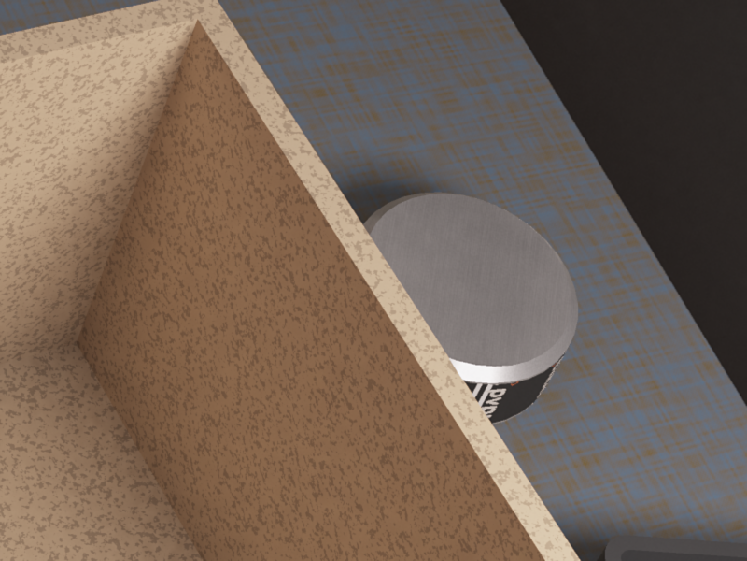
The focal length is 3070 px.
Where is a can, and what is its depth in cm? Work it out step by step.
Position in the image: (482, 293)
Edge pixels: (429, 192), (549, 377)
Size in the image = sqrt((549 - 429)^2 + (377 - 192)^2) = 221 px
Actual size: about 8.1 cm
Distance = focal length * actual size / size in the image = 3070 * 8.1 / 221 = 112.5 cm
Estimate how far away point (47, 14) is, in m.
1.154
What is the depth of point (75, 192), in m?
0.979
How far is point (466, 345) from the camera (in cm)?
106.8
